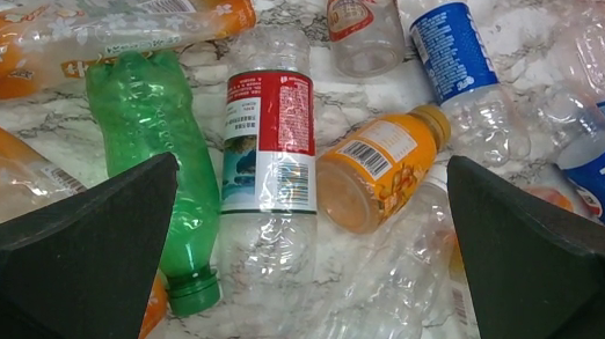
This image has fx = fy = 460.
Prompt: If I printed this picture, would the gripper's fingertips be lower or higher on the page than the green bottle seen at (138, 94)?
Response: lower

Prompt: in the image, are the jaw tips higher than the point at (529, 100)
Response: no

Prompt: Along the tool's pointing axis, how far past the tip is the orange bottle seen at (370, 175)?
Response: 7.4 cm

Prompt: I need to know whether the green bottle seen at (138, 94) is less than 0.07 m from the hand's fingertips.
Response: no

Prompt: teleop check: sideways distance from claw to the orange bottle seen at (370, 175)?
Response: right 3.2 cm

